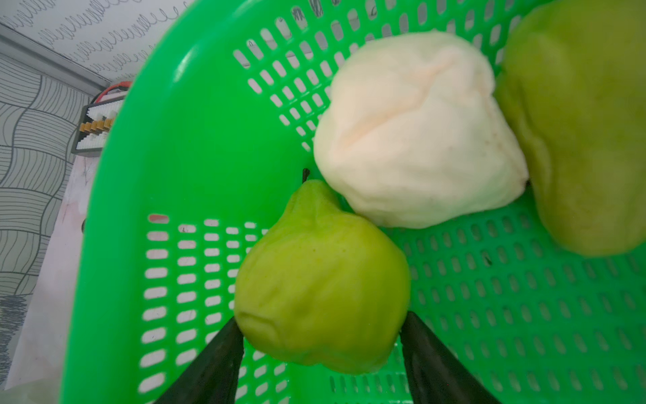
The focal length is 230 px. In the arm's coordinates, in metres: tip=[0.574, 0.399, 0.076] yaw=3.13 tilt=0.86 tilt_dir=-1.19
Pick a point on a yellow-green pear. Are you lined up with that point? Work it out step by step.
Yellow-green pear: pixel (321, 290)
Where the gripper would land if it went straight down: (321, 326)
Error right in the image ≈ 0.011 m
Error up in the image ≈ 0.014 m
Image right, in the arm's axes = (cos(yaw), sin(yaw)) = (cos(3.13), sin(3.13)) = (-1.000, 0.012)
Image up, in the arm's axes = (-sin(yaw), cos(yaw)) = (-0.012, -1.000)
Move = error right * image right + error up * image up = 0.011 * (-1.000, 0.012) + 0.014 * (-0.012, -1.000) = (-0.011, -0.014) m
Goal = tip + move = (0.574, 0.399) + (-0.011, -0.014) = (0.563, 0.385) m
Distance to move = sqrt((-0.011)^2 + (-0.014)^2) = 0.018 m
Lined up (within 0.02 m)? 0.018 < 0.02, so yes
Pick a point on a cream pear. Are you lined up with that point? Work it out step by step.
Cream pear: pixel (416, 133)
Where the gripper would land if it went straight down: (321, 326)
Error right in the image ≈ 0.045 m
Error up in the image ≈ 0.060 m
Image right, in the arm's axes = (cos(yaw), sin(yaw)) = (cos(3.13), sin(3.13)) = (-1.000, 0.012)
Image up, in the arm's axes = (-sin(yaw), cos(yaw)) = (-0.012, -1.000)
Move = error right * image right + error up * image up = 0.045 * (-1.000, 0.012) + 0.060 * (-0.012, -1.000) = (-0.046, -0.059) m
Goal = tip + move = (0.574, 0.399) + (-0.046, -0.059) = (0.528, 0.340) m
Distance to move = sqrt((-0.046)^2 + (-0.059)^2) = 0.075 m
Lined up (within 0.02 m)? 0.075 >= 0.02, so no
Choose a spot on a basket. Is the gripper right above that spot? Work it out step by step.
Basket: pixel (175, 175)
Where the gripper would land if it went straight down: (321, 326)
Error right in the image ≈ -0.060 m
Error up in the image ≈ 0.060 m
Image right, in the arm's axes = (cos(yaw), sin(yaw)) = (cos(3.13), sin(3.13)) = (-1.000, 0.012)
Image up, in the arm's axes = (-sin(yaw), cos(yaw)) = (-0.012, -1.000)
Move = error right * image right + error up * image up = -0.060 * (-1.000, 0.012) + 0.060 * (-0.012, -1.000) = (0.059, -0.061) m
Goal = tip + move = (0.574, 0.399) + (0.059, -0.061) = (0.633, 0.338) m
Distance to move = sqrt(0.059^2 + (-0.061)^2) = 0.085 m
Lined up (within 0.02 m)? 0.085 >= 0.02, so no
